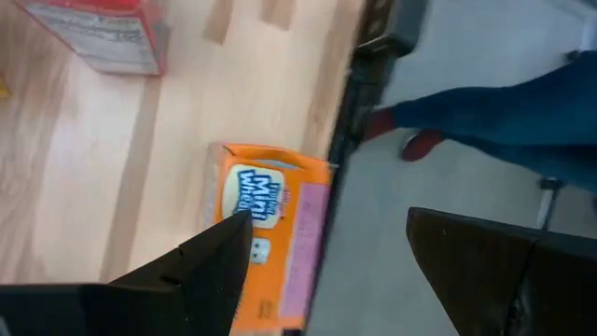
<question>Does the red box at column 113, row 31 lie closer than 50 millimeters to the tips of the claw? (yes/no)</question>
<answer>No</answer>
